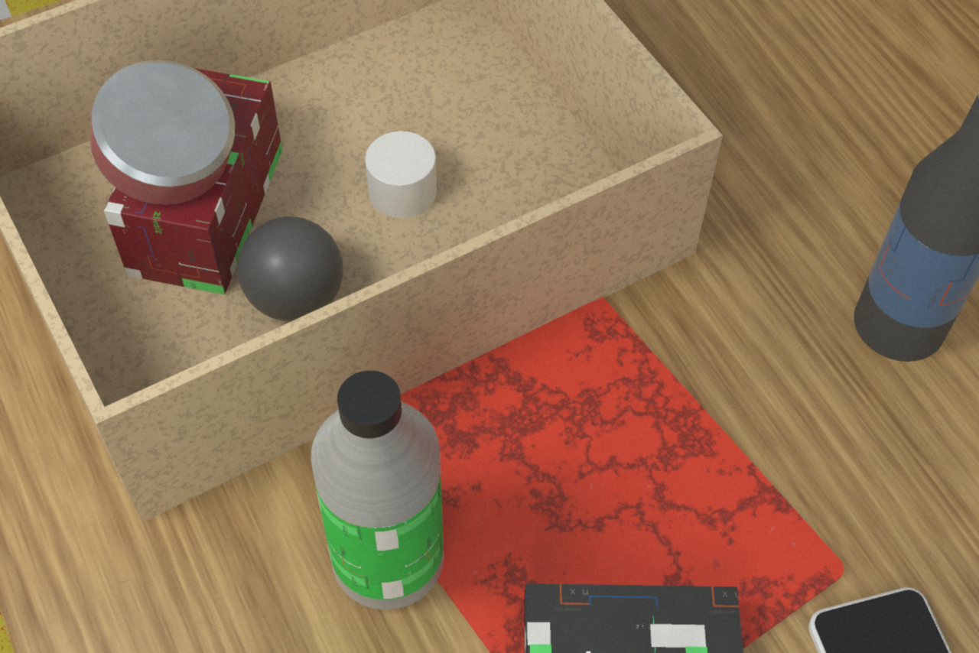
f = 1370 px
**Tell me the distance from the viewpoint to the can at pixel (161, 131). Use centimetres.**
82.6 cm

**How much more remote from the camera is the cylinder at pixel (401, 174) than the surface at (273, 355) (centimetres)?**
15.9 cm

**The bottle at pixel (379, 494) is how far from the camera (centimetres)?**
67.2 cm

